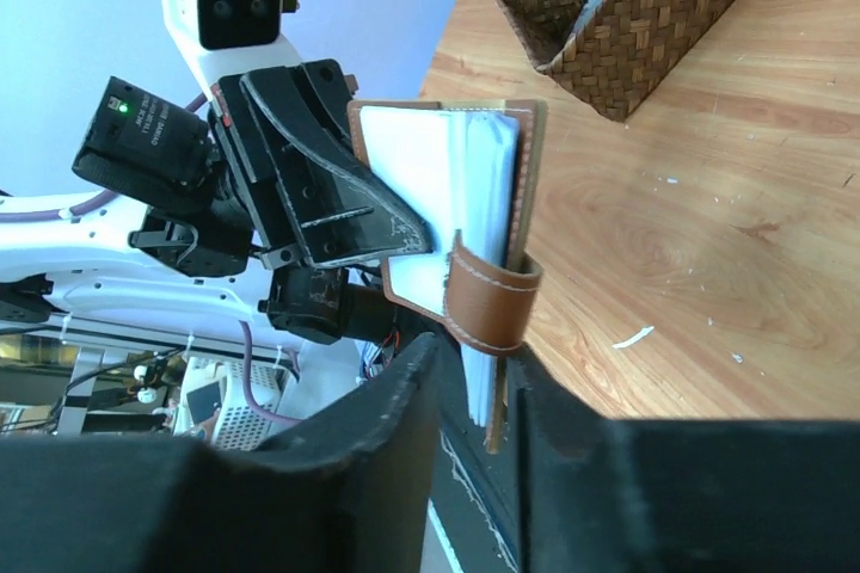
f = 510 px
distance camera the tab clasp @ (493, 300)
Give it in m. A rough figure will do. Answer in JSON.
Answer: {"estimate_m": 0.12}
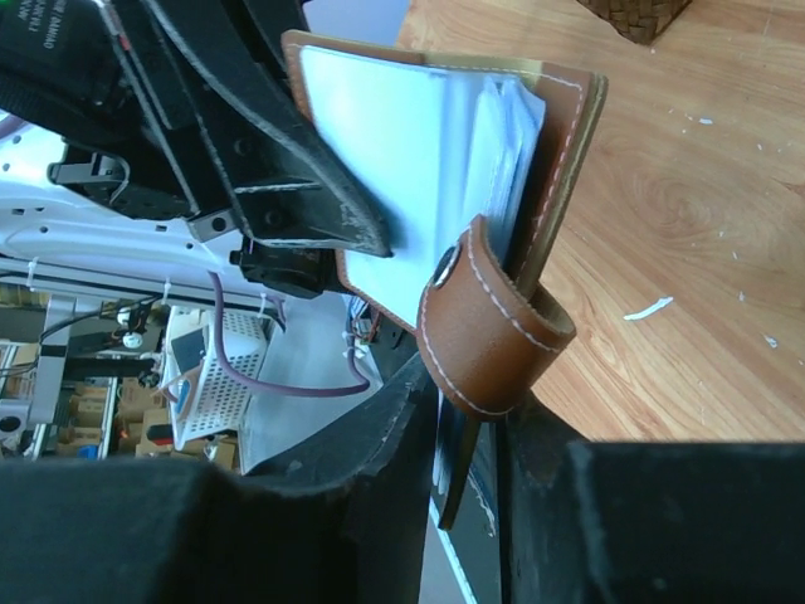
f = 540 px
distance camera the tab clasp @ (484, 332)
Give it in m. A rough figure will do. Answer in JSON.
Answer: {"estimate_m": 0.09}
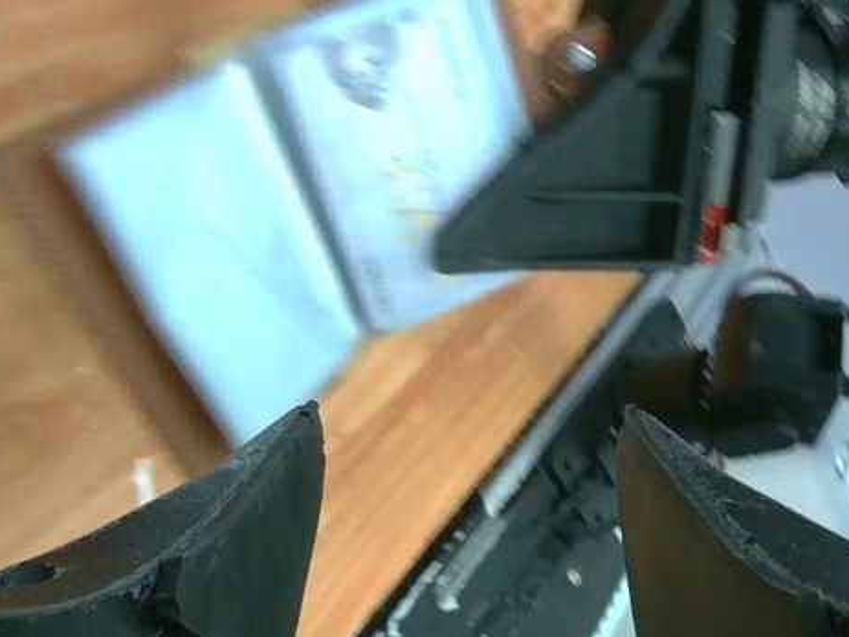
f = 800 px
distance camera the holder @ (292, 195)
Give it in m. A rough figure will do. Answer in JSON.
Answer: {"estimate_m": 0.22}
